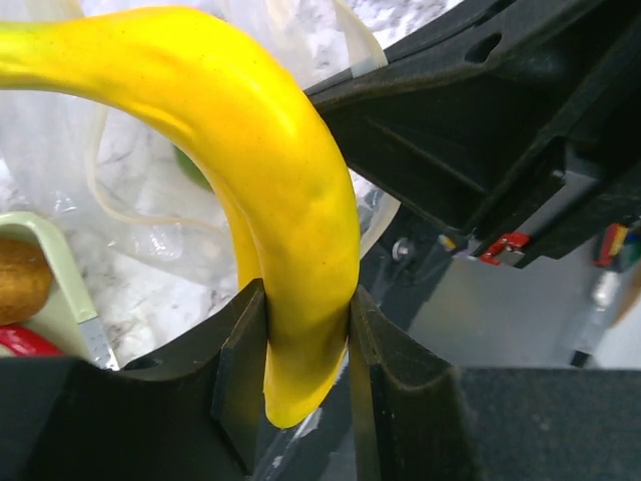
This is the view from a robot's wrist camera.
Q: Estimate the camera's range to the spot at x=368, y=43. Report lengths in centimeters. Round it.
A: 13cm
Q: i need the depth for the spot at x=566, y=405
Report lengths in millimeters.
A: 31mm
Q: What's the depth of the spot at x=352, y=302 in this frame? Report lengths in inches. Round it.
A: 5in
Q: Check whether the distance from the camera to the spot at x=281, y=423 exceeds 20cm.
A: no
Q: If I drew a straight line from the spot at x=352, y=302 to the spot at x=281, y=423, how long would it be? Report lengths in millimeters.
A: 65mm
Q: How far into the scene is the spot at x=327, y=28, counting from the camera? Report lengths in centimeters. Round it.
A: 36cm
